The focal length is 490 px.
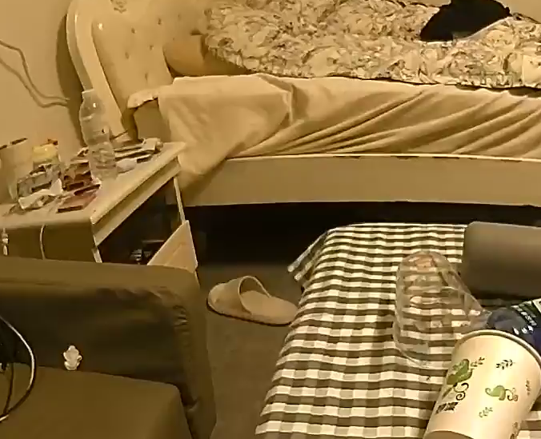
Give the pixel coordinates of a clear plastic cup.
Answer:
(432, 302)

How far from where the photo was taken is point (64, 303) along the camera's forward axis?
2.436ft

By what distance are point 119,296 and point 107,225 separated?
13.69 inches

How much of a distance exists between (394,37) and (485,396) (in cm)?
171.7

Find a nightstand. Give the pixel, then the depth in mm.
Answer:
(84, 206), 974 mm

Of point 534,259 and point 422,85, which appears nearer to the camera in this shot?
point 534,259

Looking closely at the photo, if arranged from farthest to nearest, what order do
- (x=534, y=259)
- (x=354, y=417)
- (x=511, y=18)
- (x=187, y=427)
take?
(x=511, y=18) → (x=187, y=427) → (x=534, y=259) → (x=354, y=417)

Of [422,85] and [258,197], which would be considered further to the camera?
[258,197]

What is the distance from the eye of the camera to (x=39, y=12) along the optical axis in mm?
1217

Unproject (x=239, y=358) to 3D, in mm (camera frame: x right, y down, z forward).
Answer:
(-82, 339, 1187)

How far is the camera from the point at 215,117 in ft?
4.588

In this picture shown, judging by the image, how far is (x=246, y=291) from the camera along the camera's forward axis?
4.629 ft

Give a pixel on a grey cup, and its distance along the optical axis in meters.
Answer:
[516,258], 0.407 meters

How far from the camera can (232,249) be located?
1.689m

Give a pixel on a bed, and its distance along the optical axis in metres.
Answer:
(444,110), 1.234 metres

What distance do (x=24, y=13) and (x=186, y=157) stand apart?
0.657 m

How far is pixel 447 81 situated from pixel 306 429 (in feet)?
3.827

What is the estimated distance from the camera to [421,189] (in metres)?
1.295

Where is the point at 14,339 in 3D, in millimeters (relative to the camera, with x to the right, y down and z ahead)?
(-469, 183, 784)

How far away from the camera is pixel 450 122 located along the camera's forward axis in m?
1.235

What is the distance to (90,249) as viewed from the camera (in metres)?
0.965
